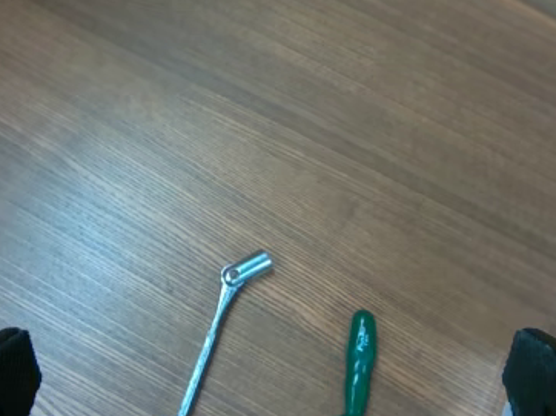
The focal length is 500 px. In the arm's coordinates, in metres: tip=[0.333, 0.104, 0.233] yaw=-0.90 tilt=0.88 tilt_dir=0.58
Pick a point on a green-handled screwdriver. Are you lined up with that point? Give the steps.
Green-handled screwdriver: pixel (361, 344)
Spot straight below the gripper: (230, 382)
Offset right in the image ~ 0.086 m
Offset up in the image ~ 0.023 m
Image right, in the arm's axes = (cos(yaw), sin(yaw)) = (cos(-0.90), sin(-0.90)) = (0.622, -0.783)
Image up, in the arm's axes = (-sin(yaw), cos(yaw)) = (0.783, 0.622)
Move = offset right * image right + offset up * image up = 0.086 * (0.622, -0.783) + 0.023 * (0.783, 0.622) = (0.072, -0.053) m
Goal = tip + move = (0.333, 0.104) + (0.072, -0.053) = (0.405, 0.051) m
Distance to move = sqrt(0.072**2 + (-0.053)**2) = 0.089 m
Lined up (within 0.02 m)? 0.089 >= 0.02, so no
